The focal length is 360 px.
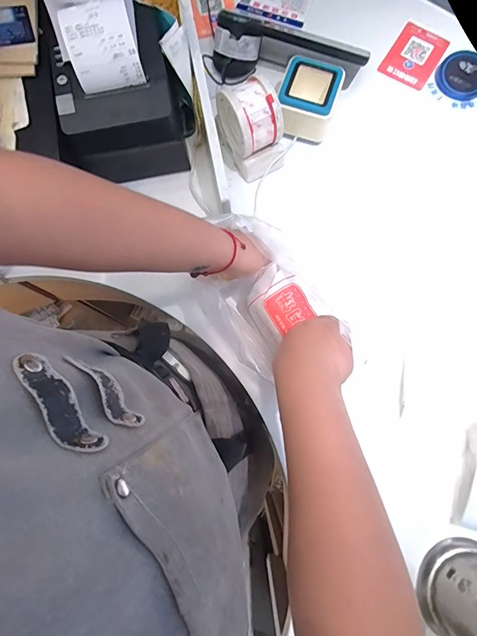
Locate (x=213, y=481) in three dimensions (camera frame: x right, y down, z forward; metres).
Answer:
(-0.016, 0.108, 0.240)

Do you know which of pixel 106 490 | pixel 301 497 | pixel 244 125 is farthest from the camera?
pixel 244 125

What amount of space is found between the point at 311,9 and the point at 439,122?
290 millimetres

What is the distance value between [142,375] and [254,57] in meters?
0.556

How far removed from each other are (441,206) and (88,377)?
0.588 metres

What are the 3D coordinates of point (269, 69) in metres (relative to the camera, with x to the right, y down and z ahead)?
(0.051, -0.413, 0.602)

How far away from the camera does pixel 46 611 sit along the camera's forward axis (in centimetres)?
11.7

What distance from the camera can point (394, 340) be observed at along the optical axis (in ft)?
1.890

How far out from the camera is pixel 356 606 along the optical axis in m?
0.225

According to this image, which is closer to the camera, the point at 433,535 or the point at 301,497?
the point at 301,497

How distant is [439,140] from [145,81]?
45.3 cm

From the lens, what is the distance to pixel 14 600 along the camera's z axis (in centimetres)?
11.3

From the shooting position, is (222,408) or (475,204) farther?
(475,204)

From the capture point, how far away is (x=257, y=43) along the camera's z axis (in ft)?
1.862

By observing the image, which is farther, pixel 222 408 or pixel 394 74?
pixel 394 74

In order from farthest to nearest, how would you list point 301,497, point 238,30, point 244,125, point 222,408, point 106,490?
point 238,30, point 244,125, point 222,408, point 301,497, point 106,490

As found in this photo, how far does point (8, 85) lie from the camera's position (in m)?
0.464

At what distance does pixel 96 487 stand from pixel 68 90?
0.497 metres

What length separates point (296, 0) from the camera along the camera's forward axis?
61.7cm

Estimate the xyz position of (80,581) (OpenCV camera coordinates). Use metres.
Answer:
(-0.057, 0.094, 0.129)

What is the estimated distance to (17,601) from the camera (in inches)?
4.46

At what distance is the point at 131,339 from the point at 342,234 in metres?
0.393

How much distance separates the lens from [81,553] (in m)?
0.137
